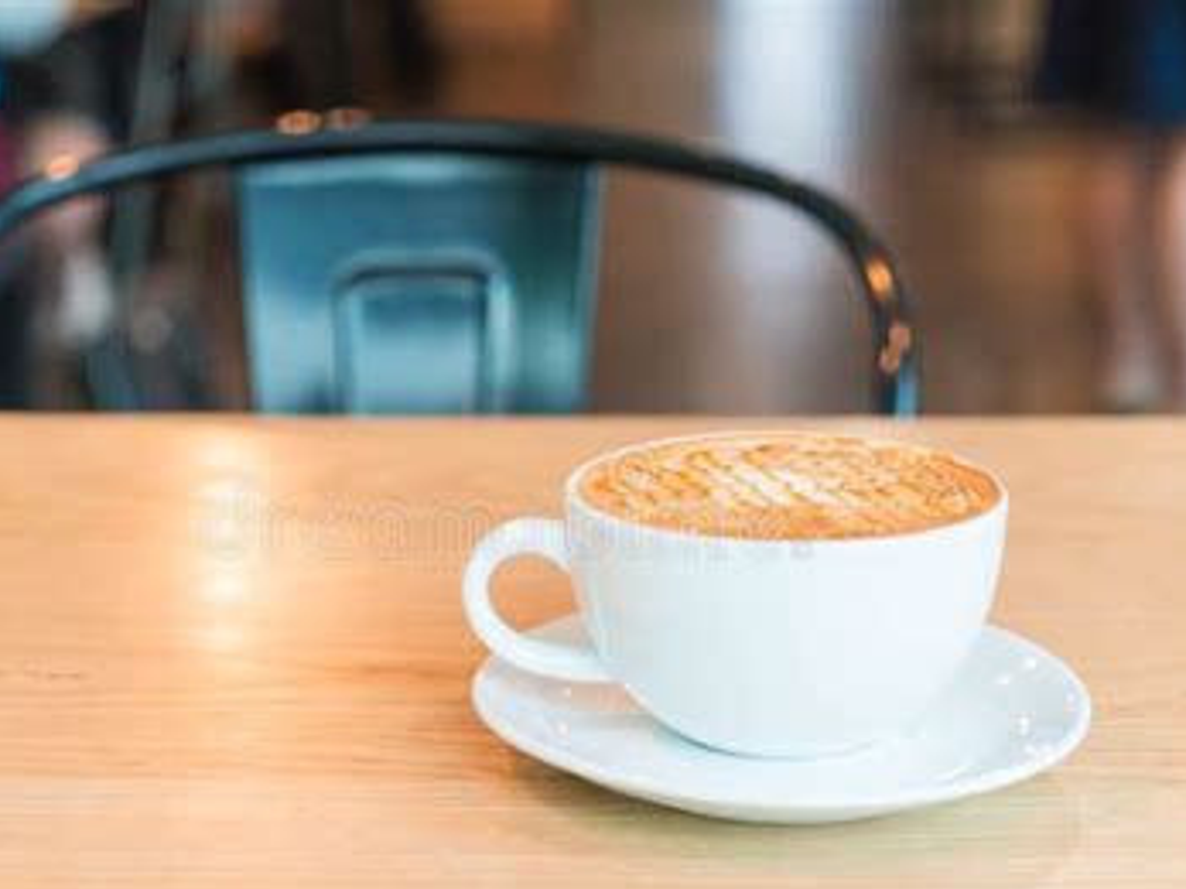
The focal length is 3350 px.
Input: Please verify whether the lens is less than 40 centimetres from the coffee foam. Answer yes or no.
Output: No
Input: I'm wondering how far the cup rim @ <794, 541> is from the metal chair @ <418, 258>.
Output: About 80.2 centimetres
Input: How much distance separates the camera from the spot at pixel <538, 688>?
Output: About 88.2 centimetres
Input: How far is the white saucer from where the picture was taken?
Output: About 81.7 centimetres
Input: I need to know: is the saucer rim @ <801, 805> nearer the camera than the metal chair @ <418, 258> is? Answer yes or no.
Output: Yes
